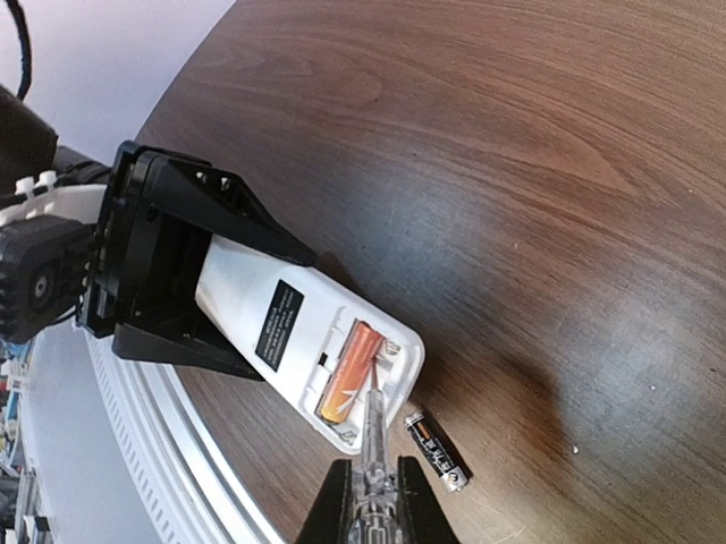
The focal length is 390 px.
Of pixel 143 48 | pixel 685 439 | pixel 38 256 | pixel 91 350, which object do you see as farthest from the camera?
pixel 143 48

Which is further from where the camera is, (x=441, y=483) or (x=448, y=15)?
(x=448, y=15)

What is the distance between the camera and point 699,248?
0.129m

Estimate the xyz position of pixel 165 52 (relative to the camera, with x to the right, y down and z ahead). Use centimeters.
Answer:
(-32.6, -34.7, 48.9)

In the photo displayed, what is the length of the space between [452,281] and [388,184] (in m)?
0.074

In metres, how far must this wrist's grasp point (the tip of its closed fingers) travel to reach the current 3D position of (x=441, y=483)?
0.089

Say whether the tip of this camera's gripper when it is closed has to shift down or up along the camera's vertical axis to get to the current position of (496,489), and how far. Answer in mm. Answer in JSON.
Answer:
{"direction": "down", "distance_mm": 44}

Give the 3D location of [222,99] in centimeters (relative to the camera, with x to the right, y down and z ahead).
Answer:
(-16.1, -18.9, 37.8)

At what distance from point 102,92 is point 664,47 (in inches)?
26.89

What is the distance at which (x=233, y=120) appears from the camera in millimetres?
347

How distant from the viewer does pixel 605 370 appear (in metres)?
0.140

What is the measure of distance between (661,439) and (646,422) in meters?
0.011

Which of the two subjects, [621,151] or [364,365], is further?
[621,151]

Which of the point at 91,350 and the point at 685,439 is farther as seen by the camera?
the point at 91,350

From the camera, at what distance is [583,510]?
0.125 metres

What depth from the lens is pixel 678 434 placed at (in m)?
0.114

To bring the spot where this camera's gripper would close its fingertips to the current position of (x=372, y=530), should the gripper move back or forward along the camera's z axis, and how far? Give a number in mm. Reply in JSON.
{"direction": "back", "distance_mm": 22}

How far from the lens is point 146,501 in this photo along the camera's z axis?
0.261 metres

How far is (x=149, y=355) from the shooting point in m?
0.159

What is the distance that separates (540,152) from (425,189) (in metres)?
0.067

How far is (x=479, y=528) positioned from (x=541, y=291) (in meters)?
0.114

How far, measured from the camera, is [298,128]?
287mm

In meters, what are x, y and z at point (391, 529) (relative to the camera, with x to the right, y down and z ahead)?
(0.005, 0.056, 0.070)

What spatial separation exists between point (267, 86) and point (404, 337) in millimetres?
308

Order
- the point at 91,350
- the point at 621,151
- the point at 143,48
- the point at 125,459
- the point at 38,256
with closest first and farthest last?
1. the point at 38,256
2. the point at 621,151
3. the point at 125,459
4. the point at 91,350
5. the point at 143,48

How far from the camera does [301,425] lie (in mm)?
208

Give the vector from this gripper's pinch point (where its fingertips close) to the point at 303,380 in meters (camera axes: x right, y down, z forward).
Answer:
(-0.028, -0.010, 0.056)
